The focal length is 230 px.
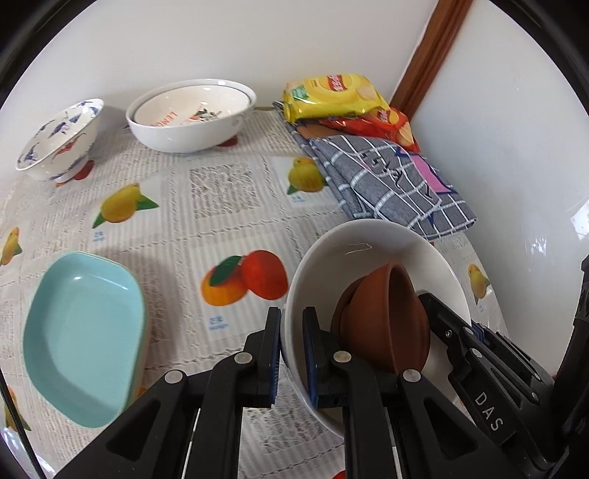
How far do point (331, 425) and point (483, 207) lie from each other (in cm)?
57.0

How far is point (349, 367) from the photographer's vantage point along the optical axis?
7.1cm

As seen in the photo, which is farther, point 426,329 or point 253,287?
point 253,287

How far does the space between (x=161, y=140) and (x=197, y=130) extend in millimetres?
49

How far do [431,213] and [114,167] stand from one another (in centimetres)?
49.6

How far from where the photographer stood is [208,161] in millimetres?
274

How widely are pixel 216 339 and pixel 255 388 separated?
129 millimetres

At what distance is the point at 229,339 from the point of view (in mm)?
183

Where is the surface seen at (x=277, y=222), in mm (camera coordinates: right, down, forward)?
(-16, -38, 254)

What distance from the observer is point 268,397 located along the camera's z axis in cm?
6.3

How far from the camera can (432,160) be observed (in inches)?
18.98

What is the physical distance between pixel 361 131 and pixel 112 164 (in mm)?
433

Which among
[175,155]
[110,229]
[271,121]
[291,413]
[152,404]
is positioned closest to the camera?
[152,404]

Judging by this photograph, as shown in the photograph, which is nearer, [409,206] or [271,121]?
[409,206]

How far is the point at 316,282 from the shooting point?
11.8cm

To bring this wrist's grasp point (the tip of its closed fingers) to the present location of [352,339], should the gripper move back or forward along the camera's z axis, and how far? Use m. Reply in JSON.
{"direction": "back", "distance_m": 0.040}

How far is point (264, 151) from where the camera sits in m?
0.31

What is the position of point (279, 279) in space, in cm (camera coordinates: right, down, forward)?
(-1.2, 2.3, 22.1)

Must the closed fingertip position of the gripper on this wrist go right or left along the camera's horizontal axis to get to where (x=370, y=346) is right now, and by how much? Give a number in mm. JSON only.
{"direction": "right", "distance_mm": 32}

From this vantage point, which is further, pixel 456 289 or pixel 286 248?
pixel 286 248

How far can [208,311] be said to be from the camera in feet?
0.62

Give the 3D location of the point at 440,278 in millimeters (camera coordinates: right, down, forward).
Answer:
(101, 15, 128)

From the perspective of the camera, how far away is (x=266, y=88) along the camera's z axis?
375 millimetres

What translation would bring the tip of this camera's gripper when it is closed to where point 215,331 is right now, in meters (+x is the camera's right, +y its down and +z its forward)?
(-0.066, 0.031, 0.053)

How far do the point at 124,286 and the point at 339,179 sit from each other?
10.66 inches

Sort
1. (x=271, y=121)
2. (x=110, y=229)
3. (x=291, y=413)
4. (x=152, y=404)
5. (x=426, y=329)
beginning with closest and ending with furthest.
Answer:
1. (x=152, y=404)
2. (x=426, y=329)
3. (x=291, y=413)
4. (x=110, y=229)
5. (x=271, y=121)

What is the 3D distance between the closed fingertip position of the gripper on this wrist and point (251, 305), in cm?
8.1
